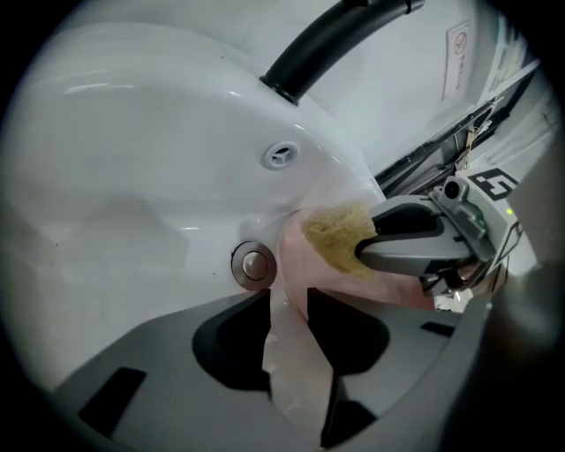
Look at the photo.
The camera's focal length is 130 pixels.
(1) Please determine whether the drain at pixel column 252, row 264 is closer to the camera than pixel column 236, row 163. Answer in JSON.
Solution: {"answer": false}
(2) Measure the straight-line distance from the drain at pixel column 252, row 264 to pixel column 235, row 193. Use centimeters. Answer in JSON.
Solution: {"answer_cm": 8}
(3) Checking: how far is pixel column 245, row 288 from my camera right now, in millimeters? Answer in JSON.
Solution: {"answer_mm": 136}
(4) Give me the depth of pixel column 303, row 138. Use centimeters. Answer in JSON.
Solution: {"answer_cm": 10}
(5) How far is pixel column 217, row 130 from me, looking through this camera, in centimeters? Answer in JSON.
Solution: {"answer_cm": 7}
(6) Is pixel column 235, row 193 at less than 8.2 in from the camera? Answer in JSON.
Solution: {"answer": true}
